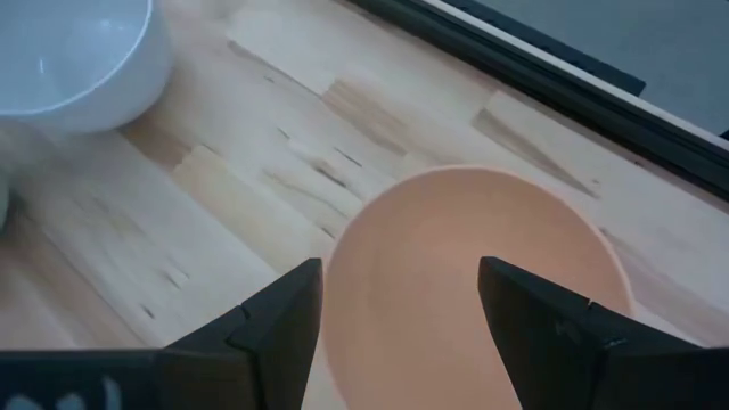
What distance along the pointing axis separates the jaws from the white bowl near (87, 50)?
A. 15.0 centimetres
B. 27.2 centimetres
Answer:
B.
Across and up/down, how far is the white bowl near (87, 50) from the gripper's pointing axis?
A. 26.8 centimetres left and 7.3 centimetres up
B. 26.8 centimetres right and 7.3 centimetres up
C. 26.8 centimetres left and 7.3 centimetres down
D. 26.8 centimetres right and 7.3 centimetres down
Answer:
A.
